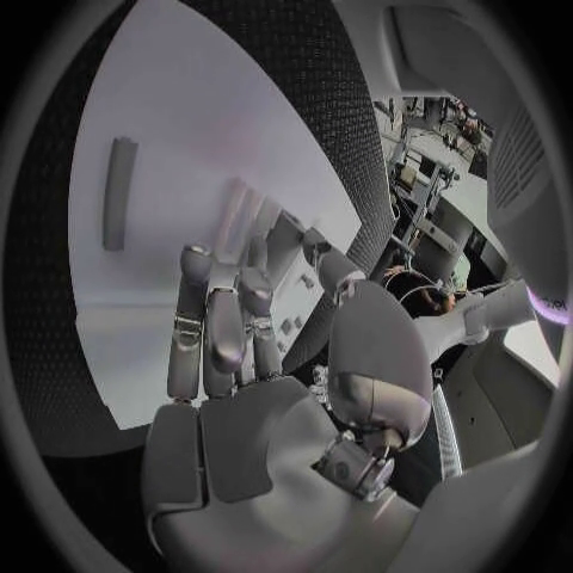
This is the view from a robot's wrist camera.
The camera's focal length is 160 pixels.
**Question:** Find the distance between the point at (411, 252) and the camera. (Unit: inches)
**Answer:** approximately 36.9 in

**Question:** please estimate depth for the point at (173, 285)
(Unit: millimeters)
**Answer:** approximately 117 mm

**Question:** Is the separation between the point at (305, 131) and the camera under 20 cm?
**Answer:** yes

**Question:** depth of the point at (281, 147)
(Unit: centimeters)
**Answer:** approximately 11.5 cm

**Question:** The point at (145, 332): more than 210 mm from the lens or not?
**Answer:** no

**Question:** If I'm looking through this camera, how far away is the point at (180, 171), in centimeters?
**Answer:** approximately 7.9 cm

